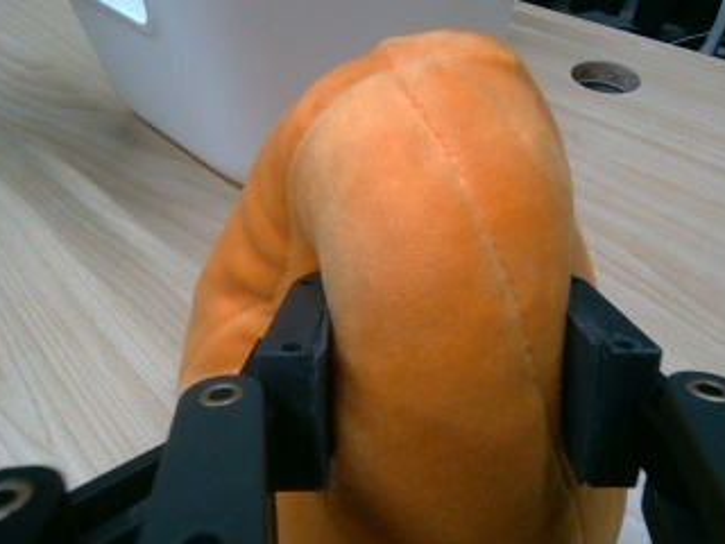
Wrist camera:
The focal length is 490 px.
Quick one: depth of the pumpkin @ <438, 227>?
Around 7.0 centimeters

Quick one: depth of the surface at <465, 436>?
Around 7.3 centimeters

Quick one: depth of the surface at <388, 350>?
Around 7.3 centimeters

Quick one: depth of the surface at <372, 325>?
Around 7.3 centimeters

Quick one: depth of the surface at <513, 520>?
Around 7.6 centimeters

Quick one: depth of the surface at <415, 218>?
Around 7.1 centimeters

